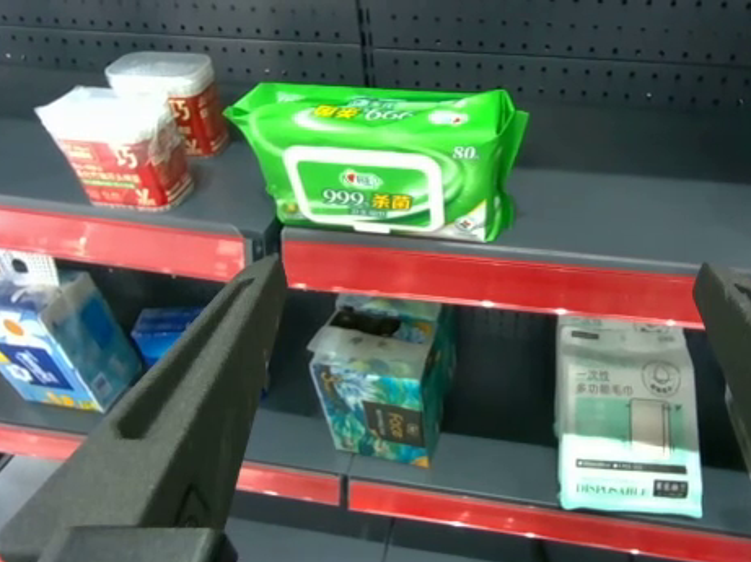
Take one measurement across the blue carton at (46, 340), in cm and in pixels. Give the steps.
Actual size ≈ 16.5 cm
Opposite edges: (5, 375), (102, 293)
Apparent size = sqrt((102 - 5)^2 + (375 - 293)^2) = 127 px
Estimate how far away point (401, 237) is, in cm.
41.6
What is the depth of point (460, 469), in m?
0.691
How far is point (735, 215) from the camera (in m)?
0.456
